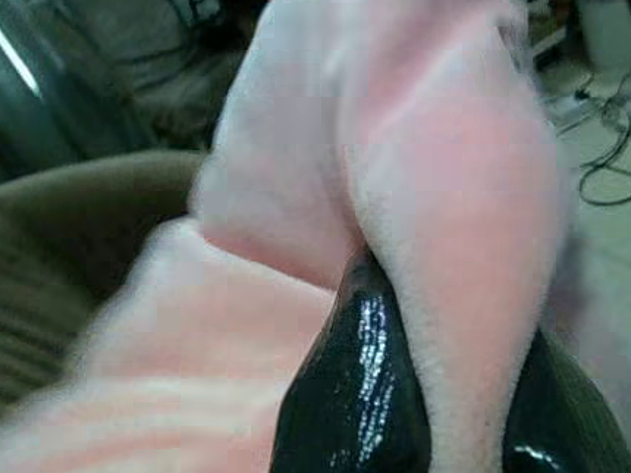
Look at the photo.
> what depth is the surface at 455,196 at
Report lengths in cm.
7.2 centimetres
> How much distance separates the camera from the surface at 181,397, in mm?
126 millimetres
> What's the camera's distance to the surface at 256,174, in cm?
12.8 centimetres
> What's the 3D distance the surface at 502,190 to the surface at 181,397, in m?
0.083 metres
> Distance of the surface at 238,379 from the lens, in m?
0.125 metres
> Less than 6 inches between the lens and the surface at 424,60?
Yes
